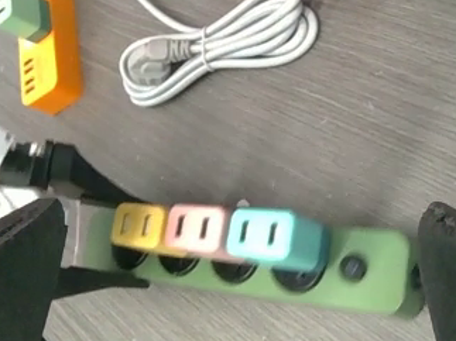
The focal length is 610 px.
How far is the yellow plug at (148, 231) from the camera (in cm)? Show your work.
Physical span ≈ 2.7 cm
Edges: (146, 249), (153, 205)
Span in the image = √((153 − 146)² + (249 − 205)²) = 45 px
Distance = focal length × physical span ÷ span in the image = 610 × 2.7 ÷ 45 = 36.6 cm
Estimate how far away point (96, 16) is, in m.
0.582
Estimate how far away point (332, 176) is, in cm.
39.6
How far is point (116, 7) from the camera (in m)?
0.568
